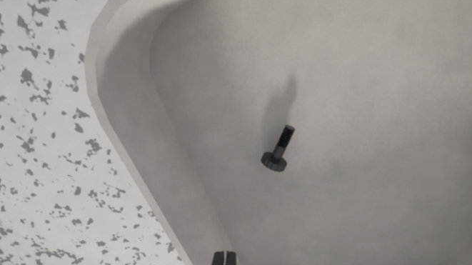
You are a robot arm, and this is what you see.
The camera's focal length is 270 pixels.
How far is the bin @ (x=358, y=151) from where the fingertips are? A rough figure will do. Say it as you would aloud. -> Six inches.
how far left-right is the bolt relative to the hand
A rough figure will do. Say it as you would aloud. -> Right by one inch.
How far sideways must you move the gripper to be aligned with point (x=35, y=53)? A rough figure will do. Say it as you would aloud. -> Left by five inches.
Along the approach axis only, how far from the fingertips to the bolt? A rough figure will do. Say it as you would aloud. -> Four inches.
